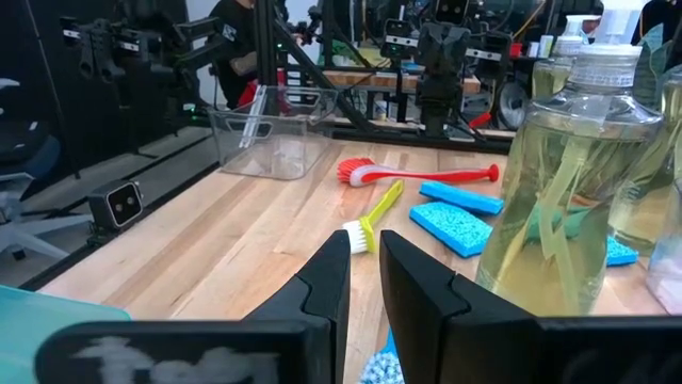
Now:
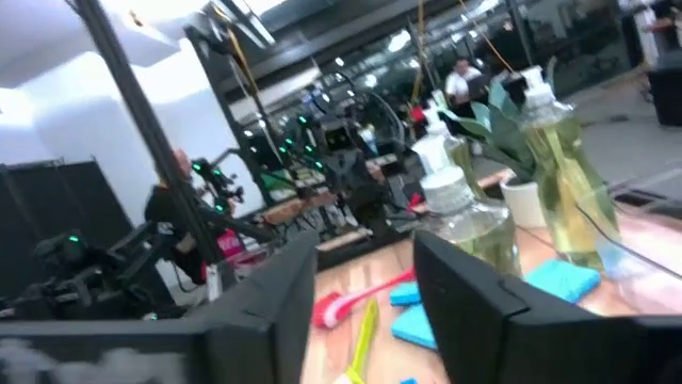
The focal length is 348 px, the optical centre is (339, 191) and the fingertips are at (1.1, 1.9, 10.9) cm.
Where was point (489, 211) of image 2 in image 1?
[634, 110]
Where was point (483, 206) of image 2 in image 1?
[632, 102]
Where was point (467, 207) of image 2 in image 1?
[616, 92]
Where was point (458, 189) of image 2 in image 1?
[622, 66]
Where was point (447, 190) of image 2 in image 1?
[609, 62]
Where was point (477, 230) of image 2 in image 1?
[601, 131]
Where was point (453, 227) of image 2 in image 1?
[584, 107]
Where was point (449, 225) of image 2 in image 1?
[583, 100]
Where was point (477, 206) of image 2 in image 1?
[628, 98]
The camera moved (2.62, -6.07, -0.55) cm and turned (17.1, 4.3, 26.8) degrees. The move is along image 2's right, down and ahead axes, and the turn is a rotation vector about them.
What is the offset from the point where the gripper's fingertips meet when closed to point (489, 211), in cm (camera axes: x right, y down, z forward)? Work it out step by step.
Same point in image 1: (634, 110)
Lens distortion: small
With the camera's turn undone = (634, 110) rotated by (-17.1, -4.3, -26.8) degrees = (537, 110)
Disparity in y = 110 - 211 = -101 px
Pixels from centre = 110 - 191 = -81 px
Depth = (focal length * move down - pixels from centre * move ahead) / disparity = (348 * (-6.07) - (-81) * (-0.55)) / (-101) = (-2112.36 - 44.55) / (-101) = -2156.91 / (-101) = 21.4 cm
Right of the camera = (x - centre x) * depth / focal length = (489 - 339) * 21.4 / 348 = 9.2 cm
Down from the camera = (y - centre y) * depth / focal length = (211 - 191) * 21.4 / 348 = 1.2 cm
From the fingertips = (right, down, depth) - fingertips = (9.2, 1.2, 21.4) - (1.1, 1.9, 10.9) = (8.1, -0.7, 10.5) cm
Between the fingers? no
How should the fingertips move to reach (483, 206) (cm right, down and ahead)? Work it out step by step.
Same point in image 1: (632, 102)
Lens distortion: small
With the camera's turn undone = (632, 102) rotated by (-17.1, -4.3, -26.8) degrees = (532, 105)
Disparity in y = 105 - 206 = -101 px
Pixels from centre = 105 - 191 = -86 px
Depth = (focal length * move down - pixels from centre * move ahead) / disparity = (348 * (-6.07) - (-86) * (-0.55)) / (-101) = (-2112.36 - 47.3) / (-101) = -2159.66 / (-101) = 21.4 cm
Right of the camera = (x - centre x) * depth / focal length = (483 - 339) * 21.4 / 348 = 8.9 cm
Down from the camera = (y - centre y) * depth / focal length = (206 - 191) * 21.4 / 348 = 0.9 cm
From the fingertips = (right, down, depth) - fingertips = (8.9, 0.9, 21.4) - (1.1, 1.9, 10.9) = (7.8, -1.0, 10.5) cm
Between the fingers? no
